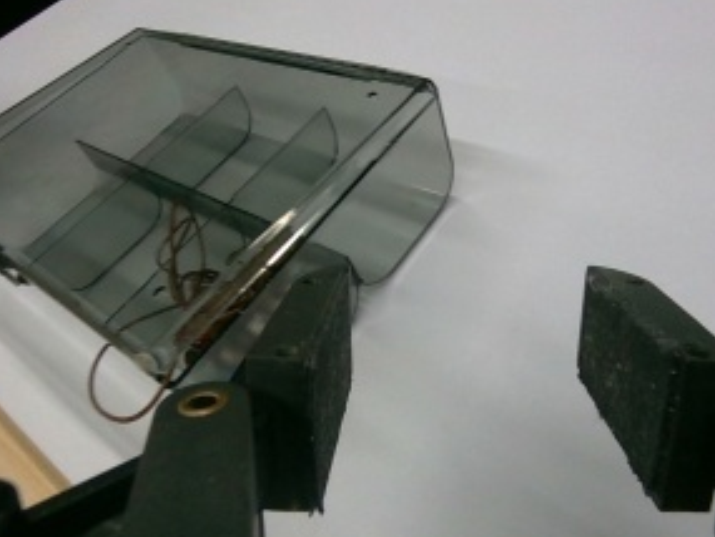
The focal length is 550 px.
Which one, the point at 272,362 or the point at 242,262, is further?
the point at 242,262

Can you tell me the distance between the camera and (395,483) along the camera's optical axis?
149 millimetres

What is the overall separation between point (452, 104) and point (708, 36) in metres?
0.12

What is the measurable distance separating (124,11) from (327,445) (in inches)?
18.58

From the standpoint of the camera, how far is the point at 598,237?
0.580ft

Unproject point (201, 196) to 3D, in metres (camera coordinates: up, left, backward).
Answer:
(0.027, 0.058, -0.216)

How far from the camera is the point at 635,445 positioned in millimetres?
75

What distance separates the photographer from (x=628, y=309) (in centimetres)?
7.7

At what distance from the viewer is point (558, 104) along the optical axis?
22.5cm

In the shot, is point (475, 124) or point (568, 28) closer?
point (475, 124)

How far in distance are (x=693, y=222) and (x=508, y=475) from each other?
103mm

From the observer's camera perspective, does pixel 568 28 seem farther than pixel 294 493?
Yes

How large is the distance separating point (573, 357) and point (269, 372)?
0.364 feet

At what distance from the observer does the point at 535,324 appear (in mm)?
165

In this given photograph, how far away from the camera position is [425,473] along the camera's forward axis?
14.8cm

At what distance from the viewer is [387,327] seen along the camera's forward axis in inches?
7.21

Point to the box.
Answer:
[184, 181]

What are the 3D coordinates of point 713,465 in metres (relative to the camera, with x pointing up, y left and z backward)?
(-0.026, -0.047, -0.066)
